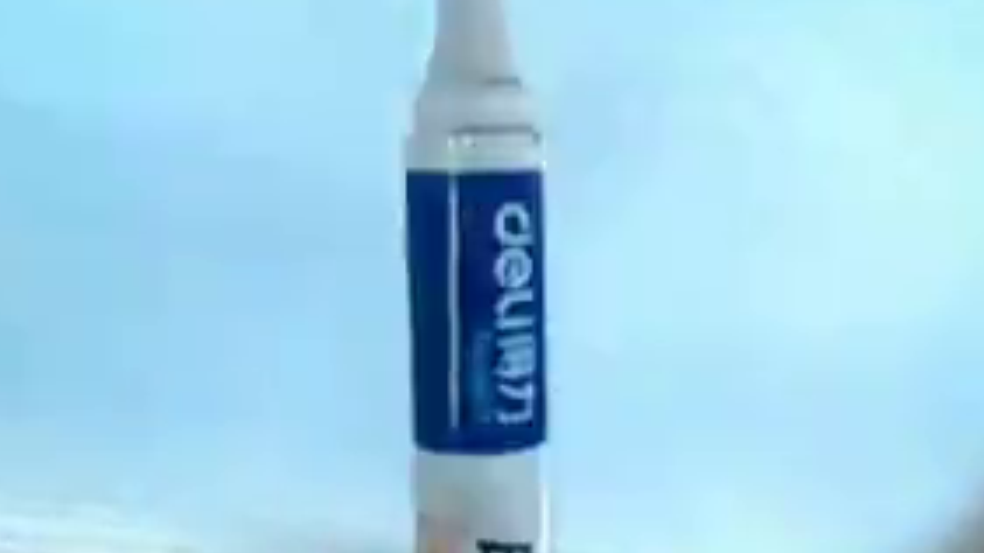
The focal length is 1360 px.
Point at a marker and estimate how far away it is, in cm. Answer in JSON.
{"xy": [470, 155], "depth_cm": 12.4}
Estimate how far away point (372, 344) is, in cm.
34.1
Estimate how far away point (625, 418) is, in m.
0.42
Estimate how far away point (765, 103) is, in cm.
34.4
